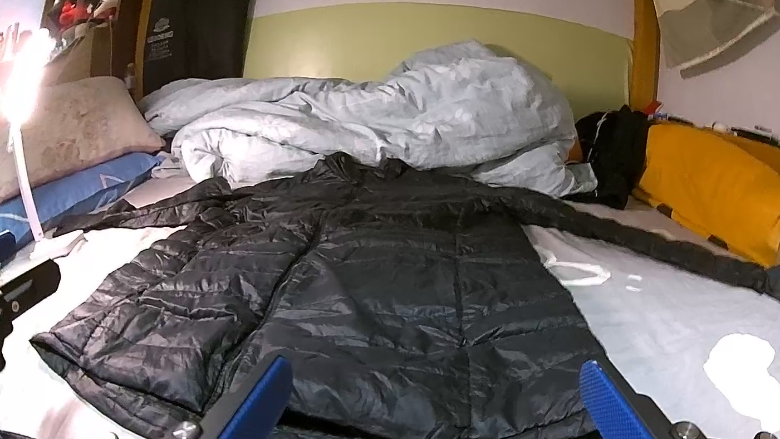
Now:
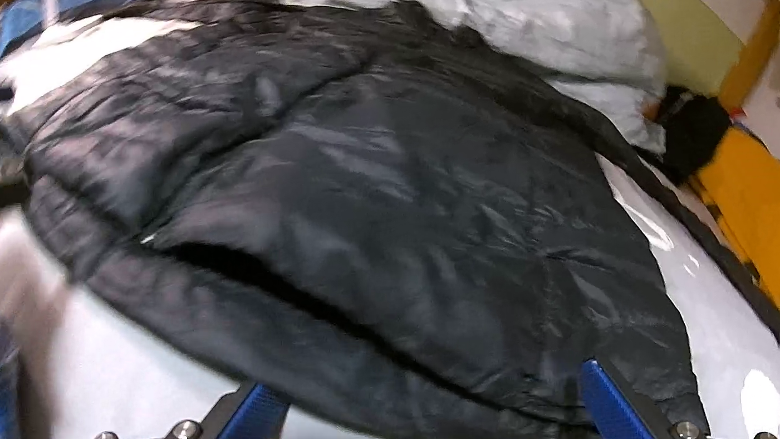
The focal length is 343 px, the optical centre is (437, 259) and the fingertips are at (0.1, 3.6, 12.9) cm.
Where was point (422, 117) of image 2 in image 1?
[364, 271]
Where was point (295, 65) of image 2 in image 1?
[261, 260]
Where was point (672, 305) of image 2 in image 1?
[591, 335]
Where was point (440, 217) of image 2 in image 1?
[387, 348]
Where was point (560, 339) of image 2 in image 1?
[484, 398]
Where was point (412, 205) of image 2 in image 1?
[366, 348]
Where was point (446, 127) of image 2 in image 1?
[383, 273]
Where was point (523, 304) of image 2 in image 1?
[447, 386]
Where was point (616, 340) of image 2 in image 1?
[536, 382]
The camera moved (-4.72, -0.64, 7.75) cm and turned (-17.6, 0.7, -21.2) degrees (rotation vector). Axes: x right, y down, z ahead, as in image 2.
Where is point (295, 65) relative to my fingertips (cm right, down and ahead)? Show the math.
Match in image 1: (261, 260)
Lens distortion: too large to triangulate
Estimated depth ≈ 23.7 cm
Right of the camera ≈ -12.0 cm
Down from the camera ≈ -16.3 cm
From the fingertips = (right, down, depth) - fingertips = (-12.0, -16.3, 23.7) - (0.1, 3.6, 12.9) = (-12.1, -19.9, 10.8) cm
Between the fingers? no
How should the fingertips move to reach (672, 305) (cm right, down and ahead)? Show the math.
Match in image 1: (591, 335)
Lens distortion: too large to triangulate
Estimated depth ≈ 17.6 cm
Right of the camera ≈ 14.8 cm
Down from the camera ≈ 2.9 cm
From the fingertips = (right, down, depth) - fingertips = (14.8, 2.9, 17.6) - (0.1, 3.6, 12.9) = (14.7, -0.7, 4.7) cm
Between the fingers? no
